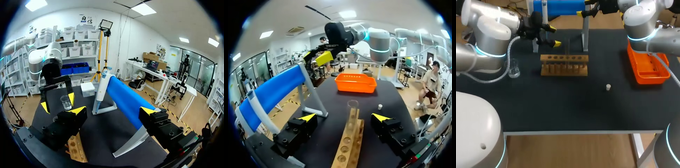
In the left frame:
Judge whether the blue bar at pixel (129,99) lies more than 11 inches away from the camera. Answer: No.
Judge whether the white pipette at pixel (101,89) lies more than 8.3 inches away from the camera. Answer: Yes.
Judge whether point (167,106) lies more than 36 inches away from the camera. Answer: Yes.
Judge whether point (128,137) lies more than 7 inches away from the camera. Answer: Yes.
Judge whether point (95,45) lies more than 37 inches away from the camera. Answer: Yes.
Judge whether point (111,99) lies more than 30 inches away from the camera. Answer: No.
